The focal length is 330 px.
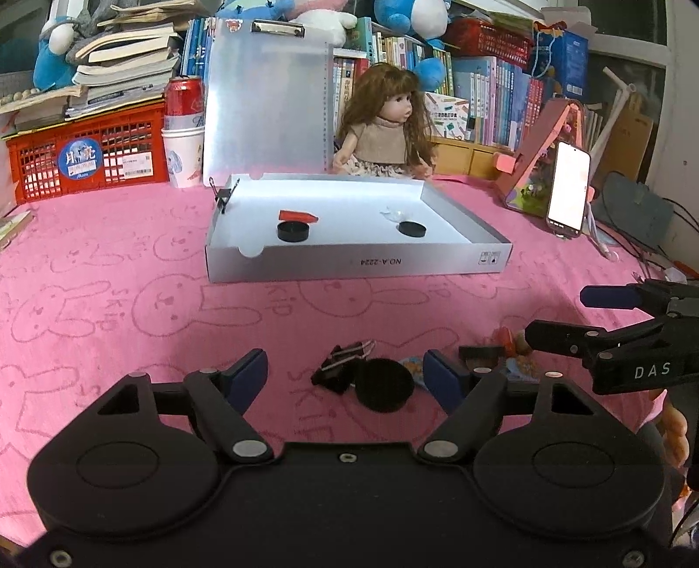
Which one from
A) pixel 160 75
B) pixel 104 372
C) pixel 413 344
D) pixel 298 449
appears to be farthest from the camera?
pixel 160 75

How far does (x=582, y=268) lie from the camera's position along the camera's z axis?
0.39 m

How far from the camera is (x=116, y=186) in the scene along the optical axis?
18.64 inches

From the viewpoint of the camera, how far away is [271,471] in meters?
0.05

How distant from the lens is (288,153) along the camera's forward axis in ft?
1.69

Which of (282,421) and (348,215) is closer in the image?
(282,421)

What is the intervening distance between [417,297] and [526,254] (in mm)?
221

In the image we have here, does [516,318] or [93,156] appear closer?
[516,318]

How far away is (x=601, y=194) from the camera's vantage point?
623 millimetres

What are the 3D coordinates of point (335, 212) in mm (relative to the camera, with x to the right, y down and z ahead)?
(-16, -82, 419)

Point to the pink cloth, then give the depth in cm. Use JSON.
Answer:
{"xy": [130, 271], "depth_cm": 25.9}

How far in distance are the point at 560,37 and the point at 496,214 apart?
0.63 m

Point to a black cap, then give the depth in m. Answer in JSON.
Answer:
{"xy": [385, 385], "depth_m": 0.184}

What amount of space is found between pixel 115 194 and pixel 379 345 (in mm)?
503

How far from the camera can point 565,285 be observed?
1.099 ft

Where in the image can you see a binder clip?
[336, 362]

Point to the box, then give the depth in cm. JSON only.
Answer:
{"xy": [358, 266], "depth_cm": 28.3}

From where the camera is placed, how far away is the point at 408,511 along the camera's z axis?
0.04 meters

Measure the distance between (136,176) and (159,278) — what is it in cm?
35.9

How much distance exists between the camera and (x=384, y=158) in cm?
56.2

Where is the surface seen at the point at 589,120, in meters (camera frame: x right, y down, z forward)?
(0.693, -0.445, 0.666)
